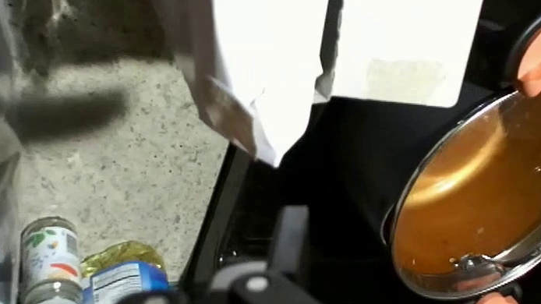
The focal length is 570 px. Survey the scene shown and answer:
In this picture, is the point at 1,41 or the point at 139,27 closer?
the point at 1,41

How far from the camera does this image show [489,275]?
540 mm

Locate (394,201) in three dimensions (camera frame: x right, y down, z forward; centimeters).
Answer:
(9.6, 3.8, 43.5)

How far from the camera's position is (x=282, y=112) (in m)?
0.248

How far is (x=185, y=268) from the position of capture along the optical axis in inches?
27.16

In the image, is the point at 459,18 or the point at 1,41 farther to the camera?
the point at 1,41

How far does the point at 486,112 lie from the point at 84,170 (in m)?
0.372

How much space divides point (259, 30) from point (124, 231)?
44.9 cm

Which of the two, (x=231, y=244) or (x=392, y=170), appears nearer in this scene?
(x=392, y=170)

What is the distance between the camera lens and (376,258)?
0.665m

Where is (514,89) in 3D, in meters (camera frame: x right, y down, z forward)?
(0.173, -0.045, 0.388)

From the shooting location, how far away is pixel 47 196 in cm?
57.2

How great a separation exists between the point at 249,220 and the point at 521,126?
29.0cm

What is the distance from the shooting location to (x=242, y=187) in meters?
0.574

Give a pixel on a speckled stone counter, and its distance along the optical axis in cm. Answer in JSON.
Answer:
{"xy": [122, 169], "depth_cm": 57.9}

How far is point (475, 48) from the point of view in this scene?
38.9 centimetres

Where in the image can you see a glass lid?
[496,192]

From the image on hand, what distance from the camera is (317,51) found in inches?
9.25

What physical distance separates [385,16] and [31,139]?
1.291 feet
